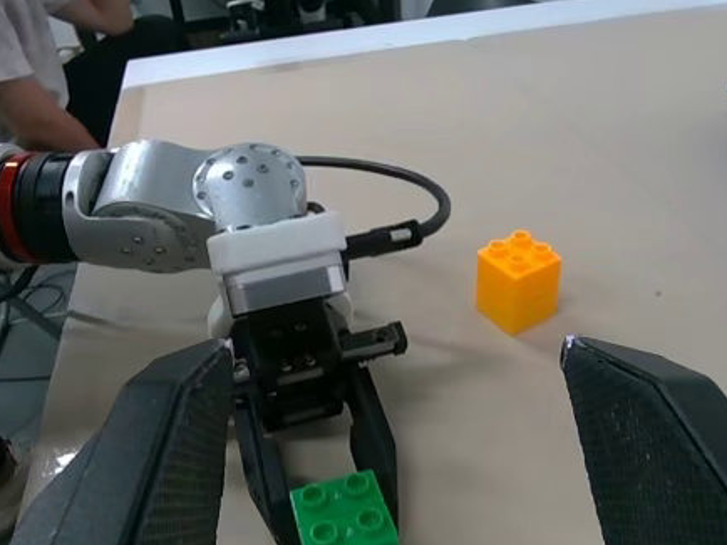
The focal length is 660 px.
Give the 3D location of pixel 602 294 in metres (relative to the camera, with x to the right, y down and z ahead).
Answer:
(0.134, 0.012, 0.379)

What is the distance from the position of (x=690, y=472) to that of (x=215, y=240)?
8.56 inches

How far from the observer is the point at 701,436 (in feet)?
0.229

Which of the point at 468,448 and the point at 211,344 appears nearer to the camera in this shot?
the point at 211,344

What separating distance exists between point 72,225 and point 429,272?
203 millimetres

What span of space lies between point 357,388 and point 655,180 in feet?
1.040

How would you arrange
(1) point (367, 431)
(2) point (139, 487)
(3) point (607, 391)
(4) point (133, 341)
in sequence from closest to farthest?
(2) point (139, 487) < (3) point (607, 391) < (1) point (367, 431) < (4) point (133, 341)

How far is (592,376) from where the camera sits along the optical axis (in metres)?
0.093

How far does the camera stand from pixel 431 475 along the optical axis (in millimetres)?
284

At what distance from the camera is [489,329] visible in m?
0.360

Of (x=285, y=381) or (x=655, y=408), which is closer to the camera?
(x=655, y=408)

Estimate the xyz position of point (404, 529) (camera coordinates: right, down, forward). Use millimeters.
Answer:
(16, 104, 265)

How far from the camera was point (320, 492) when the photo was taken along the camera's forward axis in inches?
9.01

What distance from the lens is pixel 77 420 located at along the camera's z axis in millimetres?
323

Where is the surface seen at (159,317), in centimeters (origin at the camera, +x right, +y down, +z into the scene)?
(-12.1, 2.7, 38.5)

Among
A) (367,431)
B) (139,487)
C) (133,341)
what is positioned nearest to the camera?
(139,487)

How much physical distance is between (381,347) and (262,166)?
0.310 feet

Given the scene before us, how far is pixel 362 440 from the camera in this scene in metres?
0.266

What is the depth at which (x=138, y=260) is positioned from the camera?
12.49 inches

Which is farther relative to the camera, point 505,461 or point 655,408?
point 505,461

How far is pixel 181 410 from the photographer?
7.3 cm

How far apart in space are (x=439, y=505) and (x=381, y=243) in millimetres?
125

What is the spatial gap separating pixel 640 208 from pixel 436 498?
274 mm
